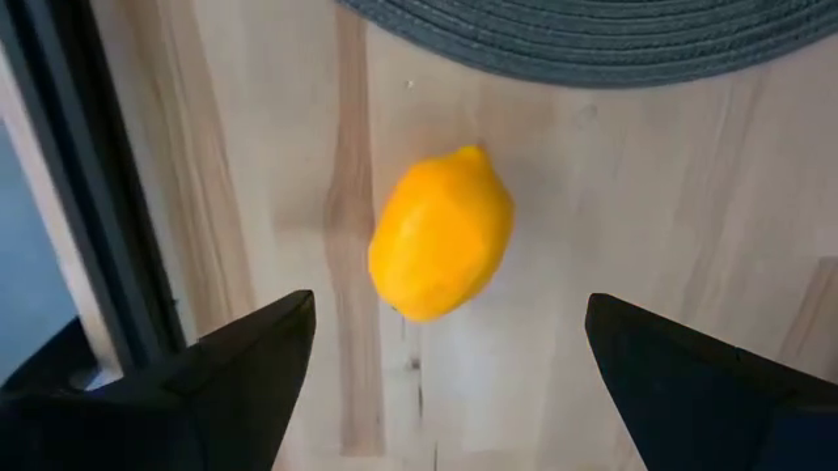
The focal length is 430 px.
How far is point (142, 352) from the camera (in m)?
0.192
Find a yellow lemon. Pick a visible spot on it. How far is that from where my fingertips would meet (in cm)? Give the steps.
Where the fingertips would meet: at (461, 313), depth ≈ 11.0 cm
Yellow lemon: at (441, 233), depth ≈ 14.4 cm
Ahead = object depth − fingertip depth = 14.4 − 11.0 = 3.4 cm
Right of the fingertips ≈ -0.3 cm
Down from the fingertips ≈ -2.1 cm
Total distance = √(ahead² + right² + down²) = √(3.4² + (-0.3)² + (-2.1)²) = 4.0 cm
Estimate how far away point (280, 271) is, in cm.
19.5
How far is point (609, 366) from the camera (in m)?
0.097
